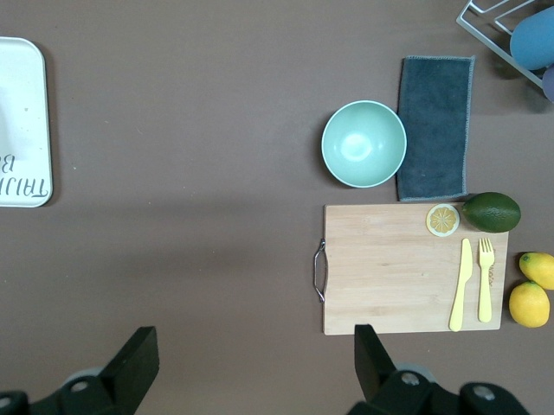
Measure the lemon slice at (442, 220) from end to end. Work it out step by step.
Real span ≈ 5.8 cm
Endpoints: (426, 220), (459, 220)
Span in pixels = 459 - 426 = 33 px
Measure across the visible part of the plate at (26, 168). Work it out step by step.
Real span ≈ 26.6 cm
Endpoints: (25, 40), (25, 207)
Span in pixels = 207 - 40 = 167 px
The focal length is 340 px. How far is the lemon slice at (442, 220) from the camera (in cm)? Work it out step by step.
Depth = focal length × real span / span in pixels = 340 × 5.8 / 33 = 59.8 cm
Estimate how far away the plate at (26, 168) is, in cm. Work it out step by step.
Depth = focal length × real span / span in pixels = 340 × 26.6 / 167 = 54.2 cm
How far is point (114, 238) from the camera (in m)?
0.574
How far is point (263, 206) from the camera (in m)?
0.575
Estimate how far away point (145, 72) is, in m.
0.538
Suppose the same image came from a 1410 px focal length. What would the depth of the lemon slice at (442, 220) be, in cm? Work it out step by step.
Depth = focal length × real span / span in pixels = 1410 × 5.8 / 33 = 247.8 cm
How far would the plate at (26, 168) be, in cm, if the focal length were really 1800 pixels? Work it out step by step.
Depth = focal length × real span / span in pixels = 1800 × 26.6 / 167 = 286.7 cm
